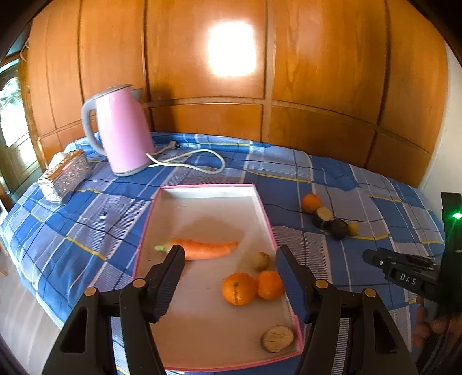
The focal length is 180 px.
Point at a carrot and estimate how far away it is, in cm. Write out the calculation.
Position in the image: (196, 250)
Edges: (195, 259), (196, 241)
Apparent size = √((196 - 195)² + (259 - 241)²) = 18 px
Physical size ≈ 2.5 cm
Depth = focal length · physical size / apparent size = 180 · 2.5 / 18 = 25.0 cm
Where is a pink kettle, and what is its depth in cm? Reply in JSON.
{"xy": [122, 124], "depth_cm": 35.4}
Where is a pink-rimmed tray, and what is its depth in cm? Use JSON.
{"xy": [202, 332], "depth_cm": 16.4}
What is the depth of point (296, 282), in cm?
7.8
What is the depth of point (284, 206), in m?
0.35
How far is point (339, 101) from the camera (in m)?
0.39
